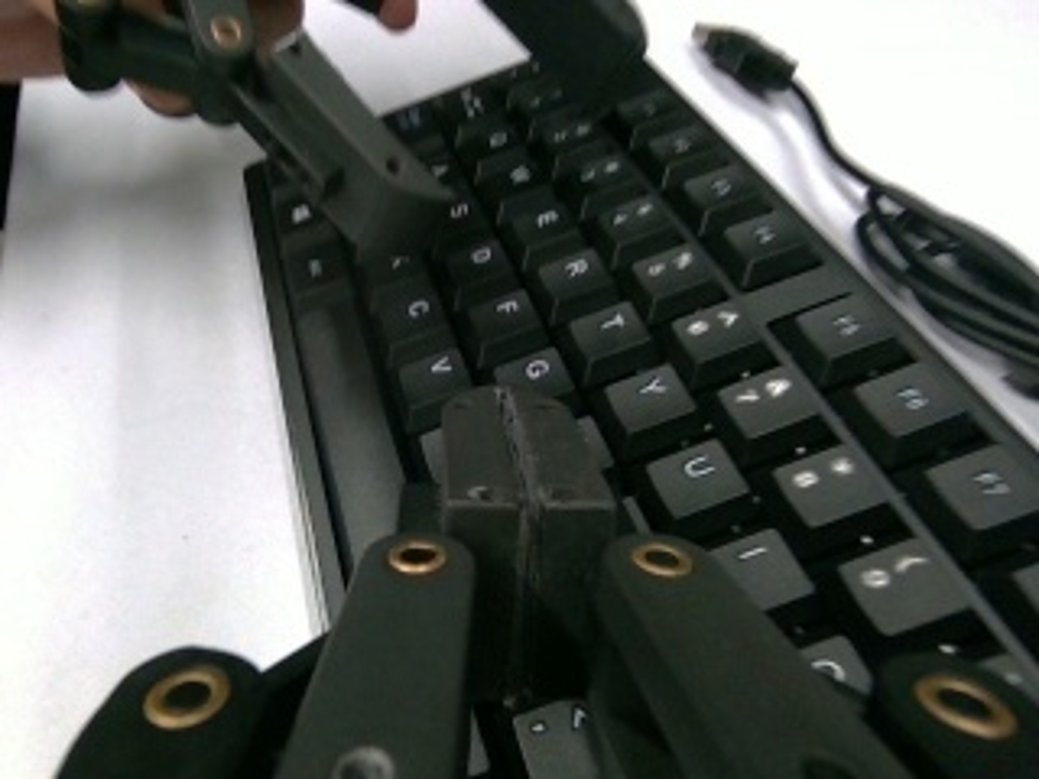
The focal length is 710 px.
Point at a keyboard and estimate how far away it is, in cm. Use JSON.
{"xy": [628, 284], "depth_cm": 16.1}
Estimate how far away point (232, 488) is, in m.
0.171
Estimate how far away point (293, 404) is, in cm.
16.5
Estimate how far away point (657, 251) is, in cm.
16.6
